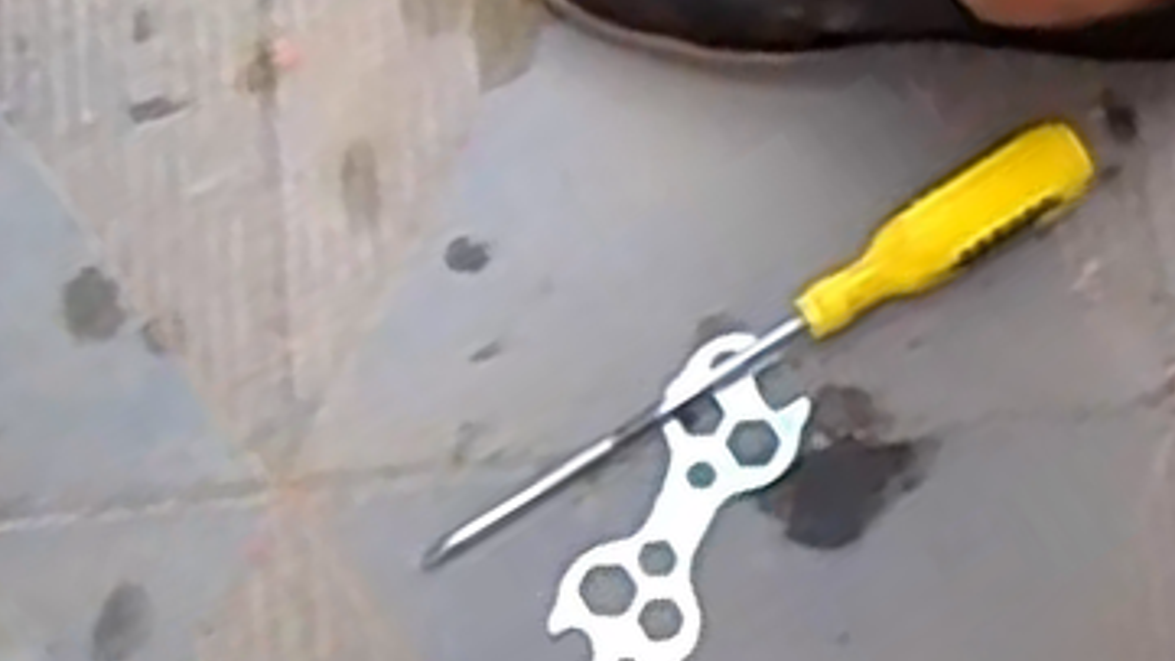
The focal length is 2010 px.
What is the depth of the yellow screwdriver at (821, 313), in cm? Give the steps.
Edges: (428, 552), (1089, 143)
True span across the line of sight ≈ 25.3 cm
Span in the image = √((1089 − 428)² + (552 − 143)²) = 777 px
Depth = focal length × true span / span in the image = 2010 × 25.3 / 777 = 65.4 cm
